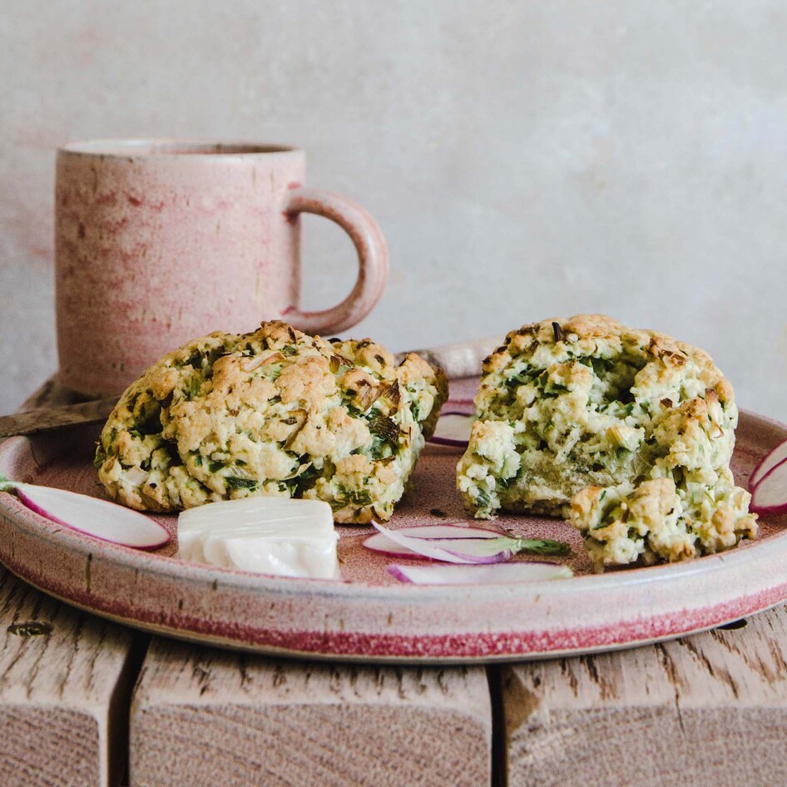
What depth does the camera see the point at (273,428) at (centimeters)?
The range from the camera to the point at (273,428) is 41.7 cm.
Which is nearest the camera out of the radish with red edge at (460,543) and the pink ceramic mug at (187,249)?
Comparing the radish with red edge at (460,543) and the pink ceramic mug at (187,249), the smaller distance from the camera belongs to the radish with red edge.
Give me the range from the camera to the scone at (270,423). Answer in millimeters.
The distance between the lens and the scone at (270,423) is 419 mm.
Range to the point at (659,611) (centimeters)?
In this image, the depth of the point at (659,611) is roughly 35.6 cm.
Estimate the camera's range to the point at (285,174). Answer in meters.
The depth of the point at (285,174) is 0.544 m.
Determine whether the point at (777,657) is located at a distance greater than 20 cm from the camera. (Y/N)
Y
